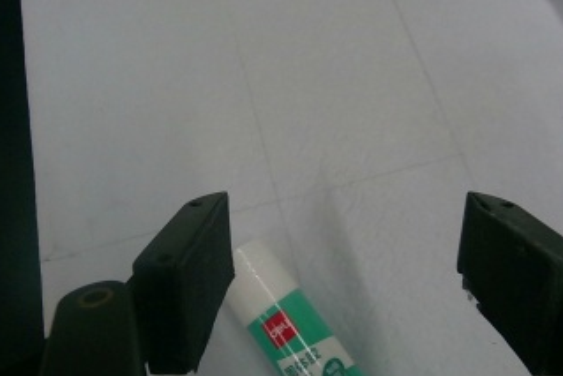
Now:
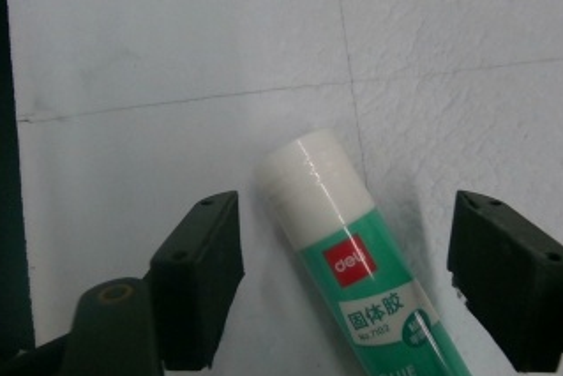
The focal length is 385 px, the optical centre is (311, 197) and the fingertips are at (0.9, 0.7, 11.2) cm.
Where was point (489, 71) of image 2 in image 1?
[375, 179]
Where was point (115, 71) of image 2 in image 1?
[111, 216]
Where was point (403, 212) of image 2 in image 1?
[327, 290]
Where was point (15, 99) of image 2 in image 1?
[39, 246]
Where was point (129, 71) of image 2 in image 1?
[121, 214]
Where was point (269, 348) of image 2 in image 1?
out of view
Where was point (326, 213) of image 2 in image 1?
[262, 296]
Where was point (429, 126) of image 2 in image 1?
[337, 224]
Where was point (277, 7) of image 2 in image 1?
[222, 157]
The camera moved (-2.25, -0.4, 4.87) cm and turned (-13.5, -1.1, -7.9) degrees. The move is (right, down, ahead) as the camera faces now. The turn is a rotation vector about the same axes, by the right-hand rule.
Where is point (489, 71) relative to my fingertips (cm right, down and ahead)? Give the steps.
In image 1: (375, 179)
Lens distortion: small
Without the rotation = (375, 179) rotated by (13.5, 1.1, 7.9) degrees = (394, 95)
Shift in x = 394 - 489 = -95 px
Pixels from centre = 394 - 311 = 83 px
Depth = (focal length * move right - pixels from centre * move ahead) / shift = (385 * (-2.25) - 83 * 4.87) / (-95) = (-866.25 - 404.21) / (-95) = -1270.46 / (-95) = 13.4 cm
Right of the camera = (x - centre x) * depth / focal length = (489 - 311) * 13.4 / 385 = 6.2 cm
Down from the camera = (y - centre y) * depth / focal length = (71 - 197) * 13.4 / 385 = -4.4 cm
Offset = (right, down, depth) - fingertips = (6.2, -4.4, 13.4) - (0.9, 0.7, 11.2) = (5.3, -5.1, 2.2) cm
Would the fingertips close on that exact spot? no
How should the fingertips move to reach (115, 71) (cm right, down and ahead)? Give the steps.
In image 1: (111, 216)
Lens distortion: small
Without the rotation = (111, 216) rotated by (13.5, 1.1, 7.9) degrees = (121, 97)
Shift in y = 97 - 71 = 26 px
Pixels from centre = 97 - 197 = -100 px
Depth = (focal length * move down - pixels from centre * move ahead) / shift = (385 * (-0.4) - (-100) * 4.87) / 26 = (-154 - (-487)) / 26 = 333 / 26 = 12.8 cm
Right of the camera = (x - centre x) * depth / focal length = (115 - 311) * 12.8 / 385 = -6.5 cm
Down from the camera = (y - centre y) * depth / focal length = (71 - 197) * 12.8 / 385 = -4.2 cm
Offset = (right, down, depth) - fingertips = (-6.5, -4.2, 12.8) - (0.9, 0.7, 11.2) = (-7.4, -4.9, 1.6) cm
Would the fingertips close on that exact spot? no
